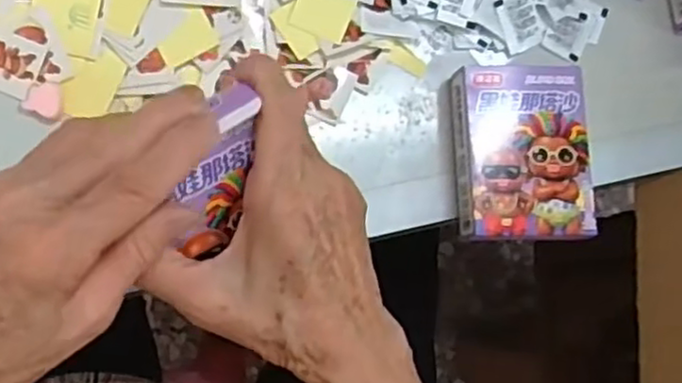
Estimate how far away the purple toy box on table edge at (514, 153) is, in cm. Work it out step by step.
Edge pixels: (522, 65), (522, 240)
Real size ≈ 9.3 cm
Apparent size = 240 − 65 = 175 px
Focal length ≈ 710 px
Distance from the camera = focal length × real size / apparent size = 710 × 9.3 / 175 = 37.7 cm
